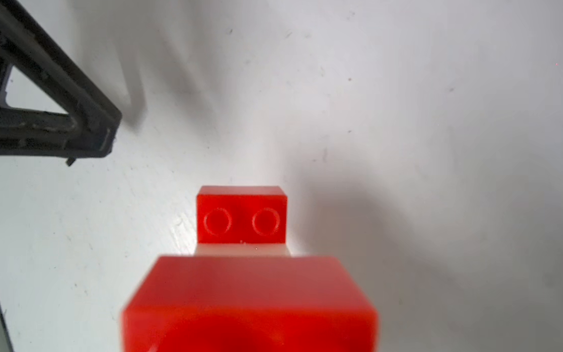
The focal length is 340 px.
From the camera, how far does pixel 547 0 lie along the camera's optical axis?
15.3 cm

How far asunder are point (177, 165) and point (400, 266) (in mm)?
123

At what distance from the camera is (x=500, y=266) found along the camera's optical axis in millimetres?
141

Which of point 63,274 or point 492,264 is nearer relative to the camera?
point 492,264

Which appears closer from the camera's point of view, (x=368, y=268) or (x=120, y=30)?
(x=368, y=268)

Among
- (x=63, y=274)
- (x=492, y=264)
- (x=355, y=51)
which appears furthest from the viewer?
(x=63, y=274)

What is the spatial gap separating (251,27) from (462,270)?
144 mm

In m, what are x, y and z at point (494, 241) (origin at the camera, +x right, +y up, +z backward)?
(0.081, -0.025, -0.143)

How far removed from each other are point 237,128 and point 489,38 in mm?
111

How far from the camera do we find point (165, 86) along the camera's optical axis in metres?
0.198

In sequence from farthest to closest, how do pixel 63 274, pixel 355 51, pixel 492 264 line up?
pixel 63 274 > pixel 355 51 > pixel 492 264

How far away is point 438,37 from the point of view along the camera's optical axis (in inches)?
6.34

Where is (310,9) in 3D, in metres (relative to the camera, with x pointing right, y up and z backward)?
(0.013, 0.073, -0.178)

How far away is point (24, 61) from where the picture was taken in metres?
0.116

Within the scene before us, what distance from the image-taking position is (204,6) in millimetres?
197

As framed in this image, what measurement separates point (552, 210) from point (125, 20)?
235 mm

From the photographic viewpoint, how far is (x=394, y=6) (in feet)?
0.550

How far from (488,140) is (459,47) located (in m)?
0.038

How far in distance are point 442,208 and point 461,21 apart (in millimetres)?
72

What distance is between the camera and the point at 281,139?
17.2cm

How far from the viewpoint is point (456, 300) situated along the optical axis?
14.2 centimetres

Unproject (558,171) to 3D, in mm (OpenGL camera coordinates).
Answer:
(101, 0, -142)
